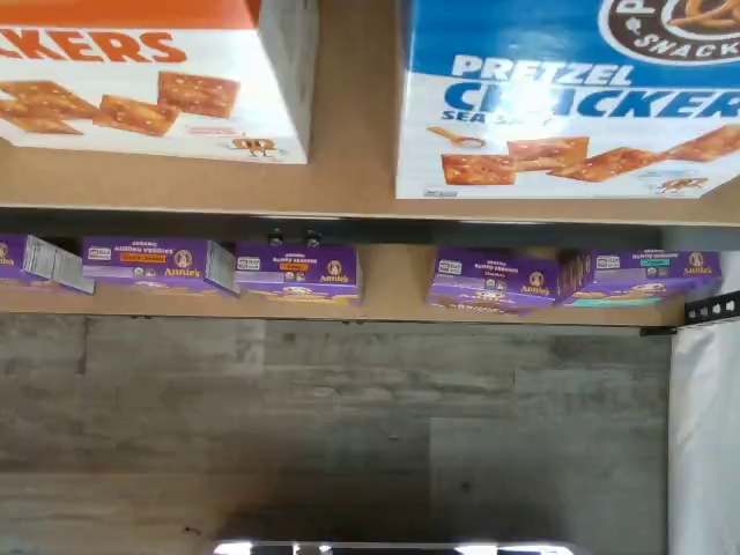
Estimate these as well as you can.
| nearer to lens (the spot at 224,21 / the spot at 125,355) | The spot at 224,21 |
| the spot at 501,419 range from camera | 1013 mm |
| depth at the spot at 642,509 | 995 mm |
| viewer distance to the spot at 279,320 | 1034 mm |
| the spot at 279,320 ↔ the spot at 125,355 distance | 231 mm |
| Euclidean the spot at 224,21–the spot at 642,509 | 980 mm |
| the spot at 421,333 → the spot at 501,419 length | 169 mm |
| the spot at 559,337 camera range | 1026 mm |
